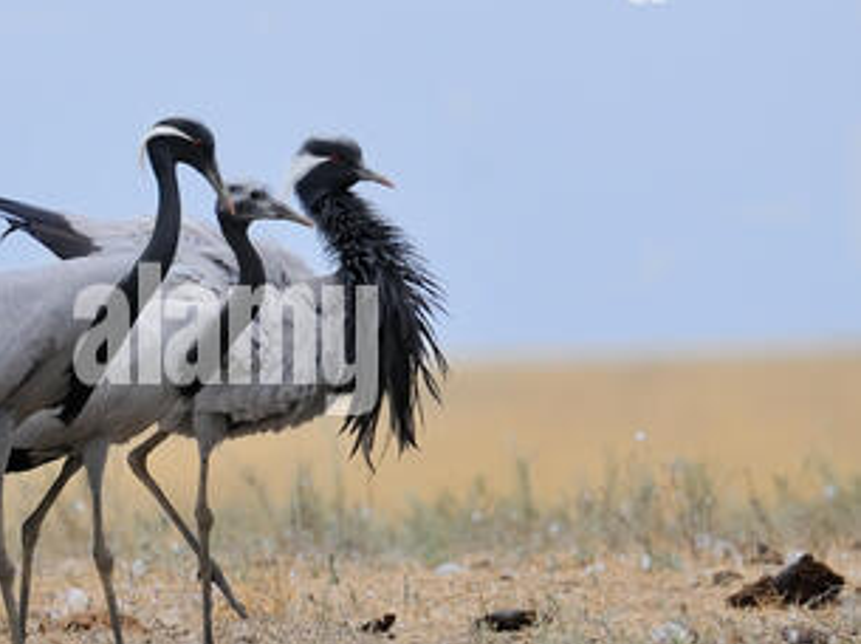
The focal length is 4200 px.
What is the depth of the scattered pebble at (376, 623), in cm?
1584.8
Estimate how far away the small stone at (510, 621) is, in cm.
1579.7
